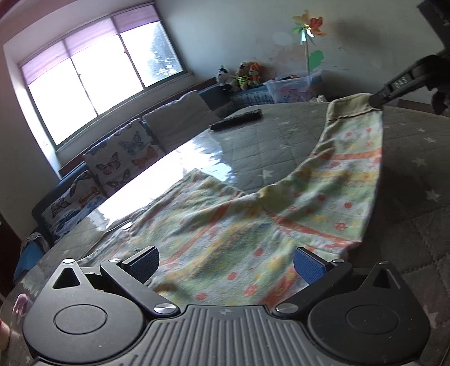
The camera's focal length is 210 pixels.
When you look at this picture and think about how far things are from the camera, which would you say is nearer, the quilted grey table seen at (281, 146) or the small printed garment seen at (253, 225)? It looks like the small printed garment is nearer.
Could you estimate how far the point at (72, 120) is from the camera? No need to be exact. 6 feet, roughly.
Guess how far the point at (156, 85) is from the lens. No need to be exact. It's about 8 feet away.
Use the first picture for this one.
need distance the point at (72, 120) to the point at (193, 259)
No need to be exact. 9 feet or so.
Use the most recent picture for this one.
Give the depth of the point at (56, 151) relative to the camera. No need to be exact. The camera is 6 feet from the point at (56, 151).
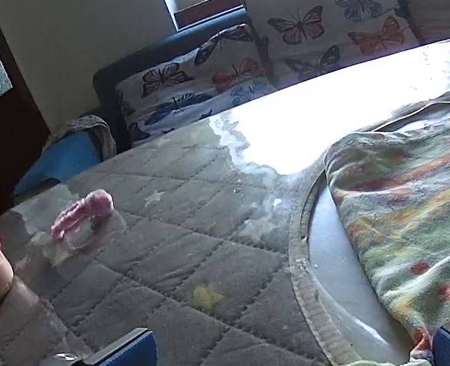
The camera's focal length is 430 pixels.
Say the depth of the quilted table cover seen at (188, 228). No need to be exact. Maybe 1 foot.
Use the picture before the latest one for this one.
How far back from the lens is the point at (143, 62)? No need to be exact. 7 feet from the camera.
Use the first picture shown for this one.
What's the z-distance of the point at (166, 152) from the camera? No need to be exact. 6 feet.
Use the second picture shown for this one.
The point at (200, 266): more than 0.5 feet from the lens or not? yep
